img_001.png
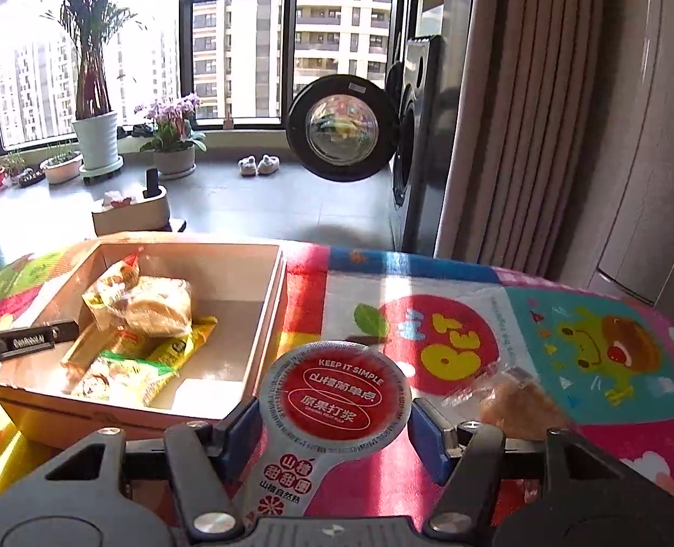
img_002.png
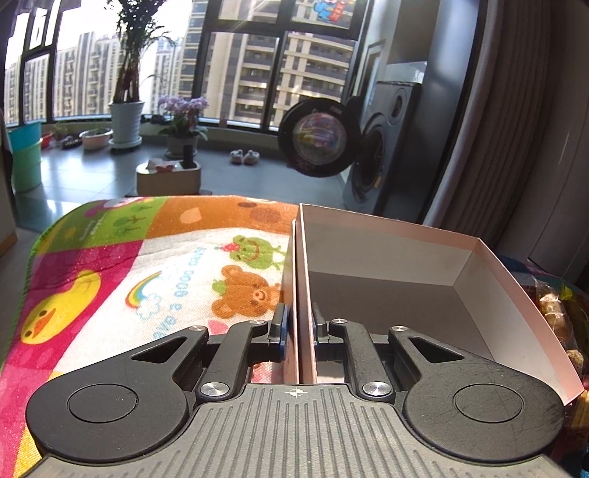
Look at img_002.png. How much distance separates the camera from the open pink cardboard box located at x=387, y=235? 24.2 centimeters
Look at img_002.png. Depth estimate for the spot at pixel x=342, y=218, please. 23.1 centimeters
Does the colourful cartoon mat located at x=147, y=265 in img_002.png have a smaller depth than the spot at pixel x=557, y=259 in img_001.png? yes
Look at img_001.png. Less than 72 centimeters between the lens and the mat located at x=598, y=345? yes
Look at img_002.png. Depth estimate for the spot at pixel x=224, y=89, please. 217.5 centimeters
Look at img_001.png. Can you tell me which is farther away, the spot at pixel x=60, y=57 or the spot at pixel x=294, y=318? the spot at pixel x=60, y=57
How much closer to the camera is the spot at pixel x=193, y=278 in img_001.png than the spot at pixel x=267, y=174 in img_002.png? 161.9 centimeters
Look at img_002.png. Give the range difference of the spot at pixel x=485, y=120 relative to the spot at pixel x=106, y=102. -149.6 centimeters
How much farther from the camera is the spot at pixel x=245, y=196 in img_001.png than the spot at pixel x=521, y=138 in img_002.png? 142.8 centimeters
